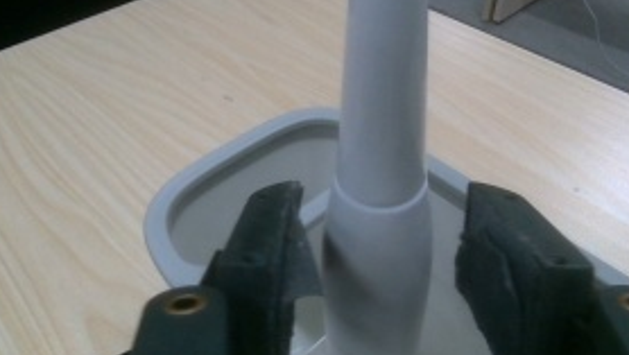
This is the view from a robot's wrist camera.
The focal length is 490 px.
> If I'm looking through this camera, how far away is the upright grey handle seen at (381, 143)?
0.078 metres from the camera.
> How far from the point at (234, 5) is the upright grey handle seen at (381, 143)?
Looks like 0.399 metres.
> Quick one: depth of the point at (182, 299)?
Approximately 0.069 metres.
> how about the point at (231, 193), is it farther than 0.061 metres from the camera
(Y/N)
Y
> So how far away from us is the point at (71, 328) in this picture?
It's 0.233 metres away.
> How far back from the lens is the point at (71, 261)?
About 0.258 metres.
